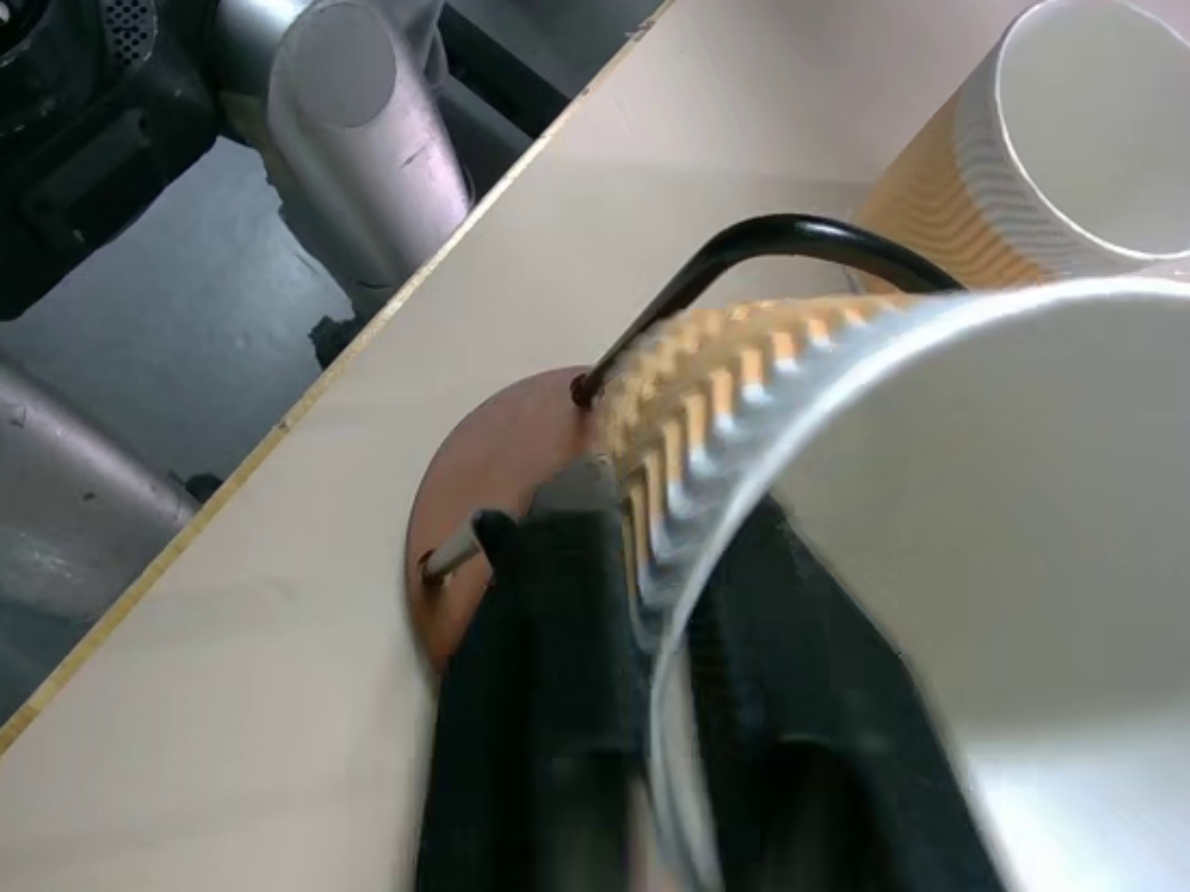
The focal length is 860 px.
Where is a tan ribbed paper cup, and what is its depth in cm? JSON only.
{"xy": [1083, 156], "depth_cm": 23.8}
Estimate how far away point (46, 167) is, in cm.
29.4
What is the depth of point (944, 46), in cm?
31.3
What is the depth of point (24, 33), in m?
0.26
